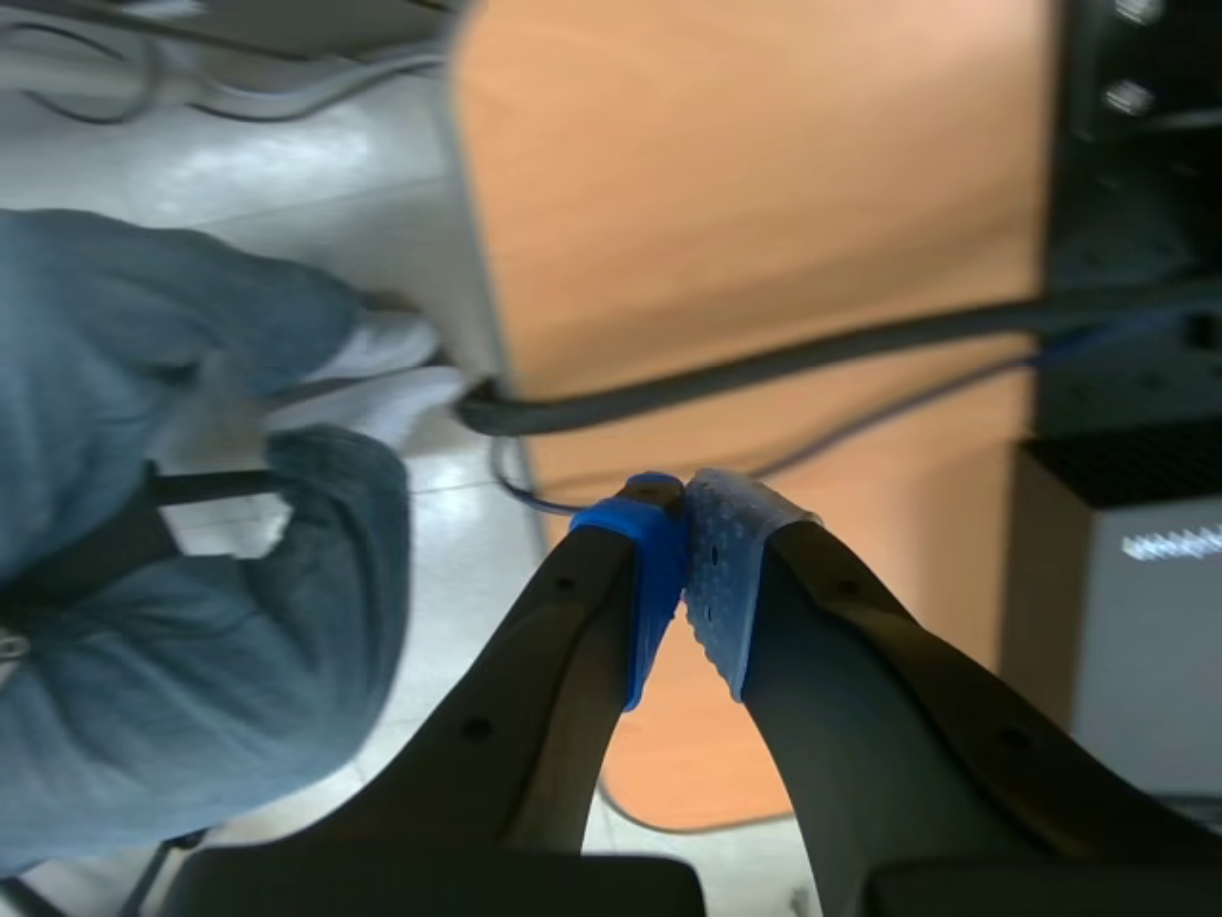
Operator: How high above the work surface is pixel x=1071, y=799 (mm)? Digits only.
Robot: 288
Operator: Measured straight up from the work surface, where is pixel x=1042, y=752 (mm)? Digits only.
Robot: 283
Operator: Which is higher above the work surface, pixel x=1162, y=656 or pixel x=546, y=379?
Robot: pixel x=1162, y=656
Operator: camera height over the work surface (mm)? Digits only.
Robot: 333
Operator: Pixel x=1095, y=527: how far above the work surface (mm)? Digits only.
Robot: 75
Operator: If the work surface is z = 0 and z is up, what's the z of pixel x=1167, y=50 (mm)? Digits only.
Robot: 16
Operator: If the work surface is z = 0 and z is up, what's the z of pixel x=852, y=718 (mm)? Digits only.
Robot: 267
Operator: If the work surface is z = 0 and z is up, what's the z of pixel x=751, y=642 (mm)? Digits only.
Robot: 241
